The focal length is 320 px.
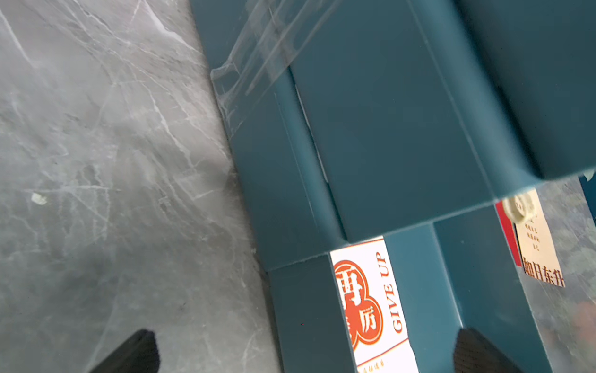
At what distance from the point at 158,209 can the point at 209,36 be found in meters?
0.105

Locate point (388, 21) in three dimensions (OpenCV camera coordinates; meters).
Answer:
(0.029, -0.049, 0.095)

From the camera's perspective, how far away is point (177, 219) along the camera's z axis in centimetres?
17.9

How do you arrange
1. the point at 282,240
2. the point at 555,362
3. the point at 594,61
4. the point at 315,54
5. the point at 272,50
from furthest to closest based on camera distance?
1. the point at 555,362
2. the point at 282,240
3. the point at 272,50
4. the point at 315,54
5. the point at 594,61

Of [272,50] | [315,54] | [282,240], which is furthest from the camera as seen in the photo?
[282,240]

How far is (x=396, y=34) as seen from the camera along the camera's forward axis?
0.094 m

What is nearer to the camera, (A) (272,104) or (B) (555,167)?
(B) (555,167)

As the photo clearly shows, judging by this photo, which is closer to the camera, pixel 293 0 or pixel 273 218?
pixel 293 0

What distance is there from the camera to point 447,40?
0.276 ft

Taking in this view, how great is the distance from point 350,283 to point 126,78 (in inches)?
7.37

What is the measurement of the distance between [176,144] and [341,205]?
0.113m

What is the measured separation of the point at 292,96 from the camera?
0.142m

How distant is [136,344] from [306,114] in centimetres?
9.5

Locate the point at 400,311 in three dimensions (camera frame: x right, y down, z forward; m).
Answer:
(0.078, 0.088, 0.242)

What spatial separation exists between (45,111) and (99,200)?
49 millimetres

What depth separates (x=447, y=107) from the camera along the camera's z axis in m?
0.086

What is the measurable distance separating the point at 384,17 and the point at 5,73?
0.179 m

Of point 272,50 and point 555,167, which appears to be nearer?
point 555,167

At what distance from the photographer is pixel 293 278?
0.550ft

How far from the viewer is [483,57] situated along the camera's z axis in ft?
0.267

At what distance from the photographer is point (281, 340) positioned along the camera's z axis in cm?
18.2

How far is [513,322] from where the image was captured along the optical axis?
0.244 meters

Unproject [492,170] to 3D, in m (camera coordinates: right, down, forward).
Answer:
(0.051, -0.004, 0.081)
